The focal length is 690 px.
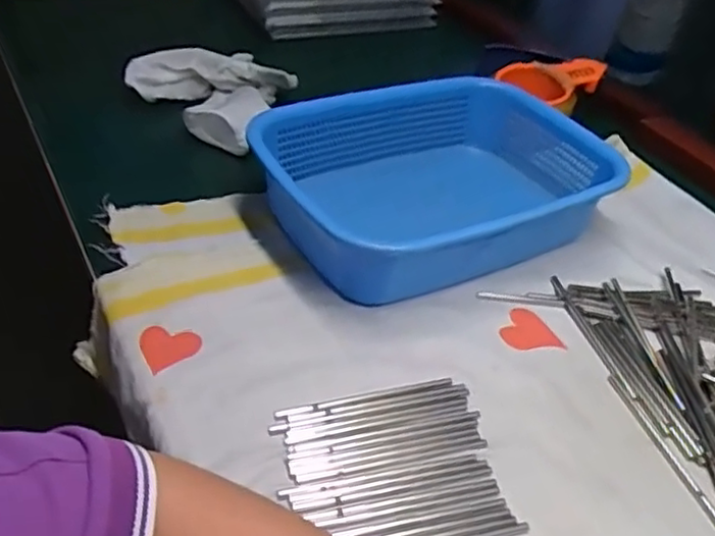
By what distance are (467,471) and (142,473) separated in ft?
0.628

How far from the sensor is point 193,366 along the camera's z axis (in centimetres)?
44.1

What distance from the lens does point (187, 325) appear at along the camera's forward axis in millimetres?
467

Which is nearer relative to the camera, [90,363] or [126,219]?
[90,363]

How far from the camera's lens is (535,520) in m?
0.387

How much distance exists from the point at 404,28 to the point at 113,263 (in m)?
0.588

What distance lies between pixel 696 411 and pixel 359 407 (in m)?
0.228

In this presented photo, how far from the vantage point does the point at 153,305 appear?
476mm

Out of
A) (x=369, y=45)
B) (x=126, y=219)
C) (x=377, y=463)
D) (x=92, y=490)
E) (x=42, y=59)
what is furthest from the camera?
(x=369, y=45)

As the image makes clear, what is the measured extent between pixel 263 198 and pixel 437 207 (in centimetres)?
19.5

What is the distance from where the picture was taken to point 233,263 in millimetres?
527

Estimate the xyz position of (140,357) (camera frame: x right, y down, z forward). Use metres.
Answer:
(-0.140, 0.058, 0.443)

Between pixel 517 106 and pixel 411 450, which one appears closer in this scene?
pixel 411 450

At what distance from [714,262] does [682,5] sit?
0.387m

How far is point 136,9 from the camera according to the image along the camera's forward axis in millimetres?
970

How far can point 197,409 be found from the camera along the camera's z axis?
41.4 cm

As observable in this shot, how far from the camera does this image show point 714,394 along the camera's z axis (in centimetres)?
46.7

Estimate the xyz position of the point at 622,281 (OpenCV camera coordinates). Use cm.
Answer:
(21.3, 1.1, 55.2)

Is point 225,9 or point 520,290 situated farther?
point 225,9

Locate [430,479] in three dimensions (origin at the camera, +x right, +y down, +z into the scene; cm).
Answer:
(4.3, 12.3, 39.9)

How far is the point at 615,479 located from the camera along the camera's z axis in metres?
0.417

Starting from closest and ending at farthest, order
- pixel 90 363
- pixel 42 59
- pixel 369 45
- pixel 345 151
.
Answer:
pixel 90 363 < pixel 345 151 < pixel 42 59 < pixel 369 45

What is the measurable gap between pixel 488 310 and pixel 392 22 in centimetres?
54.8
